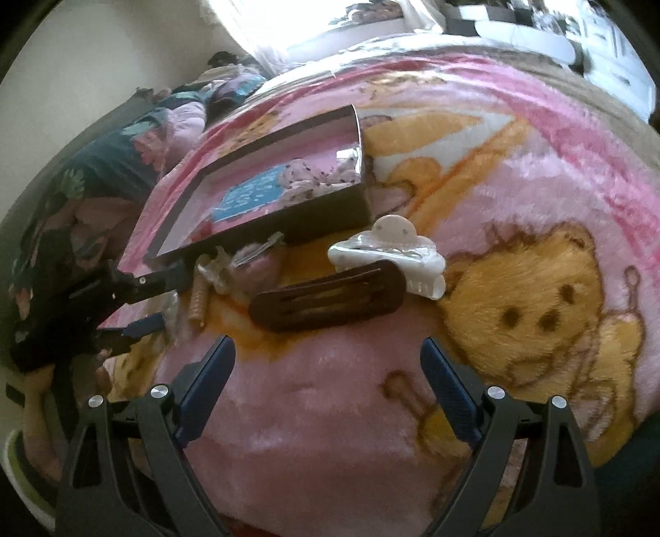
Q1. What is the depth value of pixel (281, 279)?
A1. about 20.7 centimetres

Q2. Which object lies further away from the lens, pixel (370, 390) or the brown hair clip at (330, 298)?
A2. the brown hair clip at (330, 298)

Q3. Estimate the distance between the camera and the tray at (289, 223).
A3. about 21.0 centimetres

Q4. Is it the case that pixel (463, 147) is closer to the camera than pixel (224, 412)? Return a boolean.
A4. false

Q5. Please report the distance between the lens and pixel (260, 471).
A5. about 12.0 centimetres

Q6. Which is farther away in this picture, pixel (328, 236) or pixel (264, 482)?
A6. pixel (328, 236)

